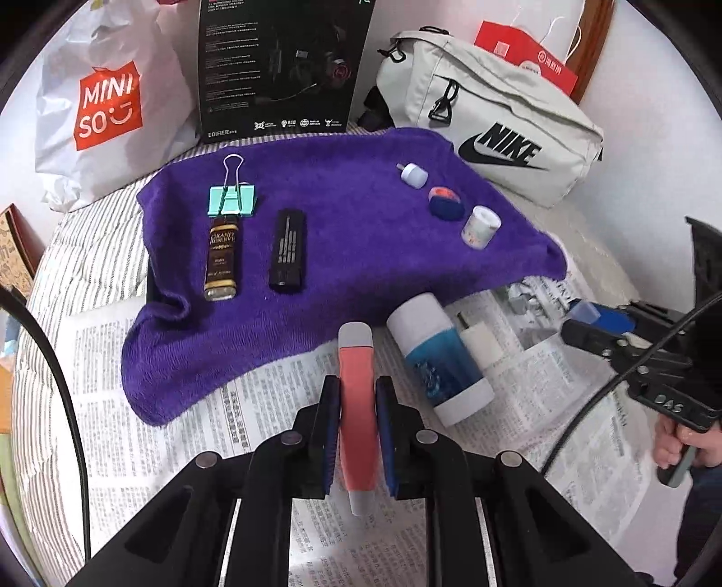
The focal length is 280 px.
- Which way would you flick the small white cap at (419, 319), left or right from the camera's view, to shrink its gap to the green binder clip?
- left
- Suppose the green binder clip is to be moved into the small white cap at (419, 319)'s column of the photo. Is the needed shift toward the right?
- yes
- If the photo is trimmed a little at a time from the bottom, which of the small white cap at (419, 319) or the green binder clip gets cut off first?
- the small white cap
